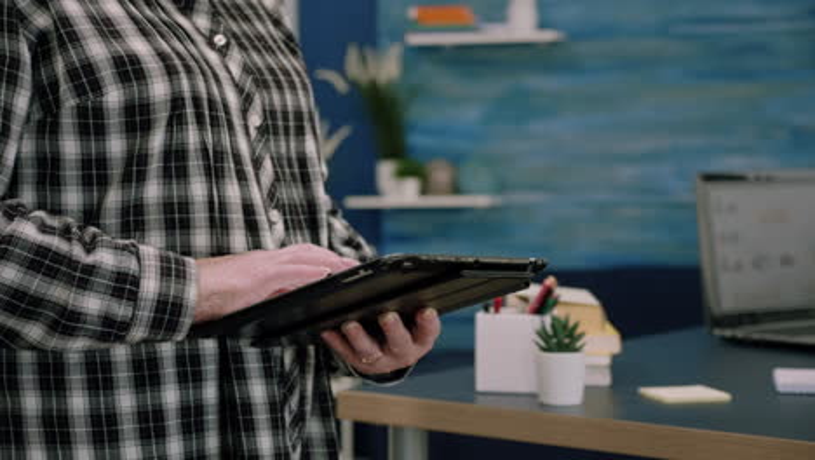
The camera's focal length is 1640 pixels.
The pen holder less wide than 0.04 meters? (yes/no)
No
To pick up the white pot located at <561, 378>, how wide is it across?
0.05 meters
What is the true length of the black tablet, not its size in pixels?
0.29 meters
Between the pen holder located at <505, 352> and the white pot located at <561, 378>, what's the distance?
0.11 meters
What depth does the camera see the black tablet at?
1.29 meters
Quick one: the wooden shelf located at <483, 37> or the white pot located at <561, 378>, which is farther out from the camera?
The wooden shelf
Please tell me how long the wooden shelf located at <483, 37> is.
0.38 meters
